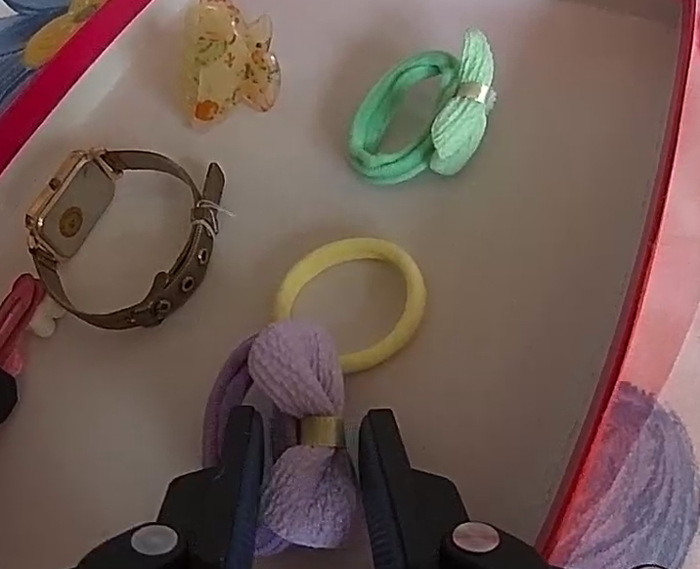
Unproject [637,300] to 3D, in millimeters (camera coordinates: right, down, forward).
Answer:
(56, 3, 108)

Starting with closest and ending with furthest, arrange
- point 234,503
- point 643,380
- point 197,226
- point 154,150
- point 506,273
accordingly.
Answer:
point 234,503, point 643,380, point 506,273, point 197,226, point 154,150

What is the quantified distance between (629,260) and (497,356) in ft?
0.134

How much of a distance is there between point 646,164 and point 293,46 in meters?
0.129

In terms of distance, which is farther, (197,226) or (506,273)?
(197,226)

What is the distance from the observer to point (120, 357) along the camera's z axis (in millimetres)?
162

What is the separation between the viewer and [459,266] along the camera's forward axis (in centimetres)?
15.1

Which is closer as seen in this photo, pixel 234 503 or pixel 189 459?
pixel 234 503

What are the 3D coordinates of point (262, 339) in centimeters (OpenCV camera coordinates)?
(-1.9, 1.2, 13.0)

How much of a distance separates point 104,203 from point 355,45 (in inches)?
4.03

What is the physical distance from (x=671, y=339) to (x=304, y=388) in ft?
0.285

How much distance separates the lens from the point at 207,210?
0.172 m

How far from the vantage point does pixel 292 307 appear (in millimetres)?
155

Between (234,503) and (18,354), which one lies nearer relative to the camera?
(234,503)

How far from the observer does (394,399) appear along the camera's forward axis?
5.44 inches

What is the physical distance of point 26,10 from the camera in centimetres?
28.7

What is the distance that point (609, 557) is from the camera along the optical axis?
0.107 meters

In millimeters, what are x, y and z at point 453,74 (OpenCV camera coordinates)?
(30, -59, 161)

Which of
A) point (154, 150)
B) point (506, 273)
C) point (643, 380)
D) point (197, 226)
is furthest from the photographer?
point (154, 150)

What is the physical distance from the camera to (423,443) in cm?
13.1

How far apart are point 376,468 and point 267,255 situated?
8.2 cm

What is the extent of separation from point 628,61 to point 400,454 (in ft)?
0.462

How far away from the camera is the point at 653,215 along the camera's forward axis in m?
0.116
